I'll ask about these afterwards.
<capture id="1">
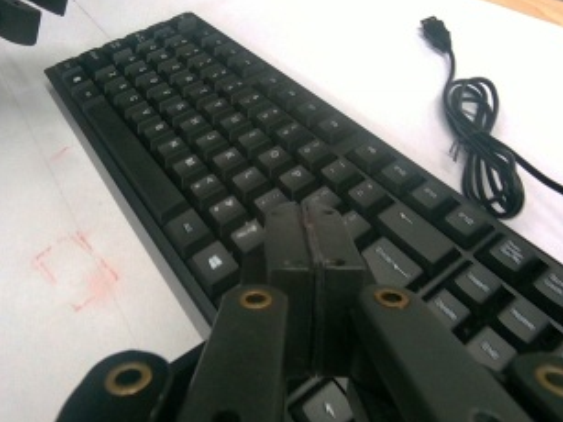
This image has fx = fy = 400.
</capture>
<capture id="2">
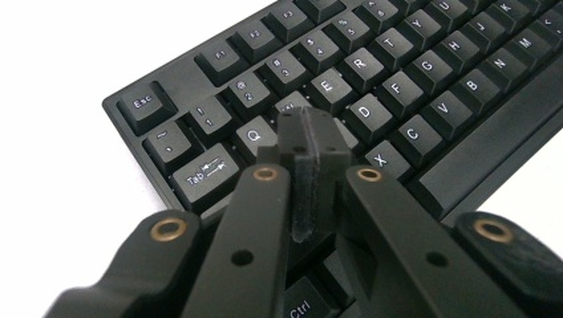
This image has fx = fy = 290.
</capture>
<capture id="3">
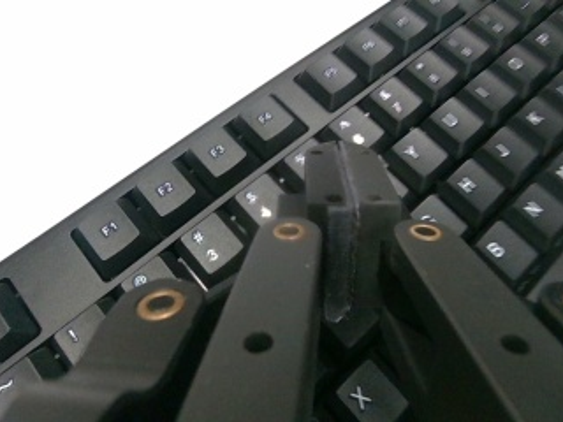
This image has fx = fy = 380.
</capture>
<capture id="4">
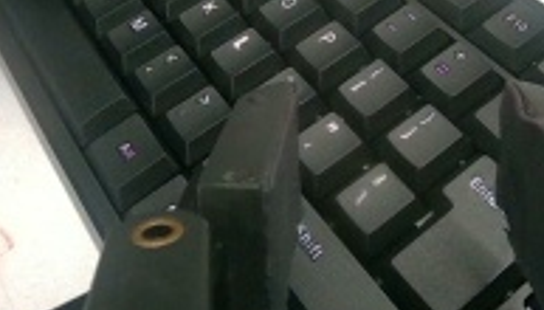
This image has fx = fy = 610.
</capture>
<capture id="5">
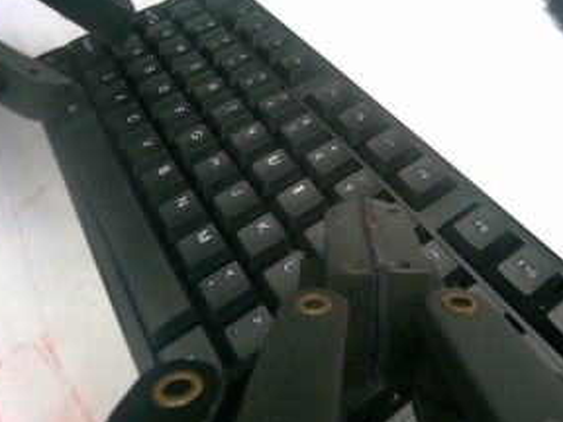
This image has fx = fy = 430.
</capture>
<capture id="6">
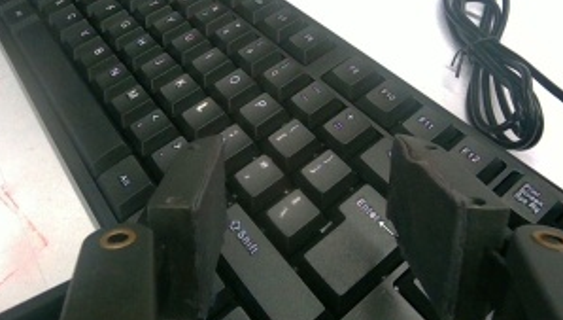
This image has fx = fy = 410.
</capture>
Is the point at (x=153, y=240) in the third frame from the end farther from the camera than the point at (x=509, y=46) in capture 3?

nope

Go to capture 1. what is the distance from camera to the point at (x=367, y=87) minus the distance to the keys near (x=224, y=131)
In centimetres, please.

5.6

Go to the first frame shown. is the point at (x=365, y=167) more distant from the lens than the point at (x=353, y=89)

nope

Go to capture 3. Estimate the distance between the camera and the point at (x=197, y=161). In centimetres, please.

11.8

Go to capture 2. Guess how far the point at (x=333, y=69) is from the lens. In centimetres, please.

12.4

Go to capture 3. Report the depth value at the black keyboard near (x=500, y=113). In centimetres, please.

12.7

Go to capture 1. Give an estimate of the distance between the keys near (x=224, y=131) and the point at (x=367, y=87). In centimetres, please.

11.6

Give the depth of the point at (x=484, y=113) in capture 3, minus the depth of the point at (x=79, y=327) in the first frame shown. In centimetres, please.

-4.3

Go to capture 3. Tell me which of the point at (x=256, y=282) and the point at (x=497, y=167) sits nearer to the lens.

point at (x=256, y=282)

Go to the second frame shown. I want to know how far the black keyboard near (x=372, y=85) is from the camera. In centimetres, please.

12.6

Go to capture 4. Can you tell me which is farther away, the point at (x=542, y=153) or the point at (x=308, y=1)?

point at (x=308, y=1)

